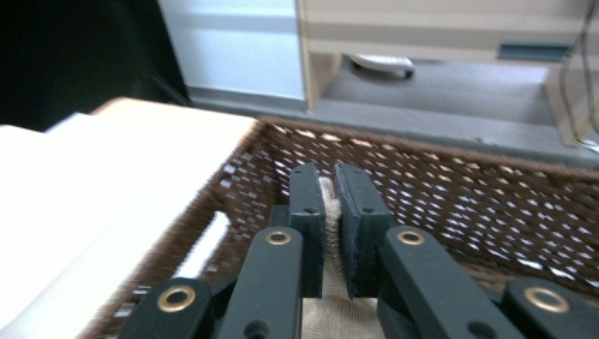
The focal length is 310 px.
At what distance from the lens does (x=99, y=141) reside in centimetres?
50.4

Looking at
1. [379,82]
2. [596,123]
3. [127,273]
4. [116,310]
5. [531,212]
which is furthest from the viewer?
[379,82]

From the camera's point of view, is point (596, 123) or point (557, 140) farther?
point (557, 140)

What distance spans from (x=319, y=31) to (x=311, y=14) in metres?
0.078

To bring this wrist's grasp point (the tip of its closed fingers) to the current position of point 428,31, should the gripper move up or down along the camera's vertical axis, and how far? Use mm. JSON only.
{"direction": "up", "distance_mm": 550}

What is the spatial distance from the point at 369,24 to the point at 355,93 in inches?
19.00

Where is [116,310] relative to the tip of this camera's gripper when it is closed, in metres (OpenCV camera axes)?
(-0.107, 0.069, 0.052)

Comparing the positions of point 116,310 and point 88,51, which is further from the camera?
point 88,51

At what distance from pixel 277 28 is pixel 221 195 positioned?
4.360 ft

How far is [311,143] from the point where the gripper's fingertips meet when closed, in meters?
0.167

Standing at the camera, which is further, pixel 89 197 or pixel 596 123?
pixel 596 123

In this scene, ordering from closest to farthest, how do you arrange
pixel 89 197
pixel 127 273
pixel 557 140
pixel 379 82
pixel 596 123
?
pixel 127 273, pixel 89 197, pixel 596 123, pixel 557 140, pixel 379 82

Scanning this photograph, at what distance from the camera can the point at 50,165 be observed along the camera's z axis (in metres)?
0.434

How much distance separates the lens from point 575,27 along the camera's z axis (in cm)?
103.5

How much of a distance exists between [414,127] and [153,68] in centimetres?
130.7

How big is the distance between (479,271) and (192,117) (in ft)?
1.629

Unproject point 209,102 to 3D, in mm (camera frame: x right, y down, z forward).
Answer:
(-516, -388, 1777)

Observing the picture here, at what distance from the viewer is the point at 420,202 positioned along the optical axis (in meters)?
0.277

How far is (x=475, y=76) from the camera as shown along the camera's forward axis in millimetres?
1720

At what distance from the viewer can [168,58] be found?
146.1 cm

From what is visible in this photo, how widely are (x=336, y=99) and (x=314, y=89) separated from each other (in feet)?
0.494

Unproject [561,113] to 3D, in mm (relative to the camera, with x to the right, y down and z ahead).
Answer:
(1162, -246, 1346)

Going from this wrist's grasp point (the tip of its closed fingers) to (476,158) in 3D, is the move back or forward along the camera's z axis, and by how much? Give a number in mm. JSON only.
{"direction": "forward", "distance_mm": 110}

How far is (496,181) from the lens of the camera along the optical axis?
0.751 feet

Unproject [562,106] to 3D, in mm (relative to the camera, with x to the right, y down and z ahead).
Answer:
(1171, -278, 1350)

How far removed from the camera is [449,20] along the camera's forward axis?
1151 mm

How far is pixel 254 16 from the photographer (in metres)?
1.382
